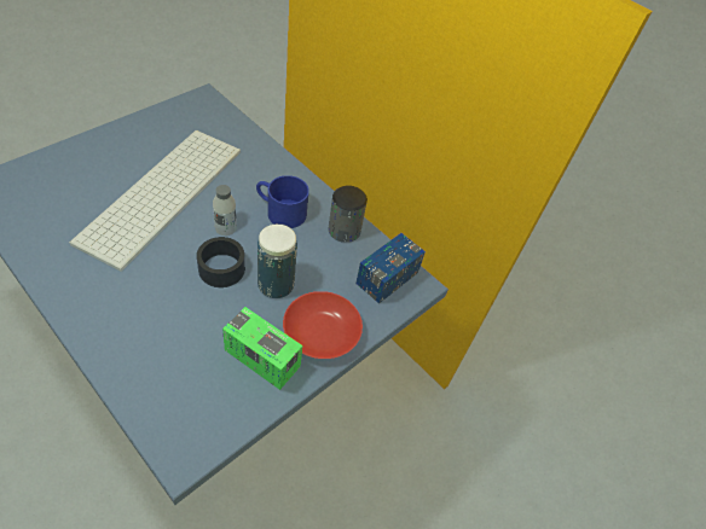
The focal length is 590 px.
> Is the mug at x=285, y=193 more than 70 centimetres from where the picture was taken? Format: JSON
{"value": true}
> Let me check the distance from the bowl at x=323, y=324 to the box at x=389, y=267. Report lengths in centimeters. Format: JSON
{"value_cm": 17.4}
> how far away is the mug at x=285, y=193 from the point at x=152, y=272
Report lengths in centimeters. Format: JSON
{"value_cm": 34.5}
